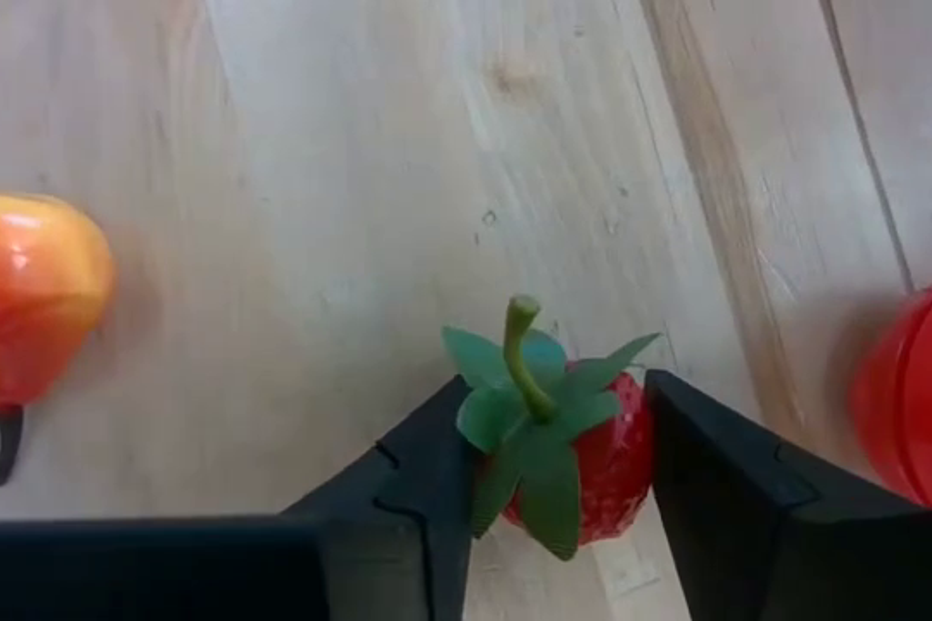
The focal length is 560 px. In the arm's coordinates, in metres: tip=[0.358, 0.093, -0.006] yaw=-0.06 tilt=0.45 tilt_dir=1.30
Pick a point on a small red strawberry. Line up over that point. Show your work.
Small red strawberry: pixel (554, 416)
Going straight down, the gripper lands at: (574, 403)
Gap right in the picture ≈ -0.007 m
Gap up in the picture ≈ 0.000 m
Picture right, in the arm's axes = (cos(yaw), sin(yaw)) = (cos(-0.06), sin(-0.06)) = (0.998, -0.060)
Picture up, in the arm's axes = (-sin(yaw), cos(yaw)) = (0.060, 0.998)
Move = gap right * picture right + gap up * picture up = -0.007 * (0.998, -0.060) + 0.000 * (0.060, 0.998) = (-0.007, 0.000) m
Target = tip + move = (0.358, 0.093) + (-0.007, 0.000) = (0.351, 0.093) m
Length of the move = sqrt((-0.007)^2 + 0.000^2) = 0.007 m
Already lined up (within 0.02 m)? 0.007 < 0.02, so yes
